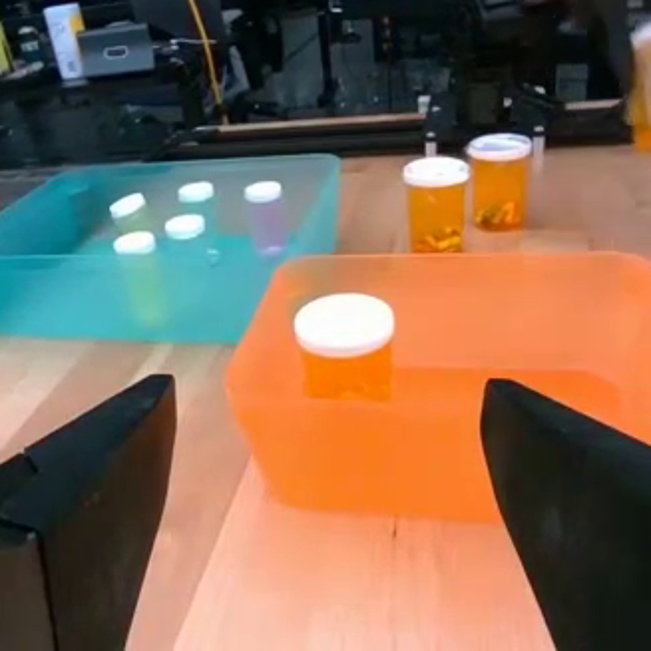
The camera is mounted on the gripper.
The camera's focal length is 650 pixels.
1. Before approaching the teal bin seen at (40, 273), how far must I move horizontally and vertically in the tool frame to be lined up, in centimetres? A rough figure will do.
Left 17 centimetres; down 7 centimetres.
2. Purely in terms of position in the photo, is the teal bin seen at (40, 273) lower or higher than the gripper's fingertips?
Higher.
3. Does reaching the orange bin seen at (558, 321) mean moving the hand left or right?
Right.
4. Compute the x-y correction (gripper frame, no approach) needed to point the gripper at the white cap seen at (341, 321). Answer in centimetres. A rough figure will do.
Right 2 centimetres; down 6 centimetres.
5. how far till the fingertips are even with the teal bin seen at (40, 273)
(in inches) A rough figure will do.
12 inches.
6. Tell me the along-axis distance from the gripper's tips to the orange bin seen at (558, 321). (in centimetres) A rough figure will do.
22 centimetres.
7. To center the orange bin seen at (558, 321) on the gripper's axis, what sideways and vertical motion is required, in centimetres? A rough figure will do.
Right 14 centimetres; down 7 centimetres.
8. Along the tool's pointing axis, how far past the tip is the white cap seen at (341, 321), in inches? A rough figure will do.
7 inches.
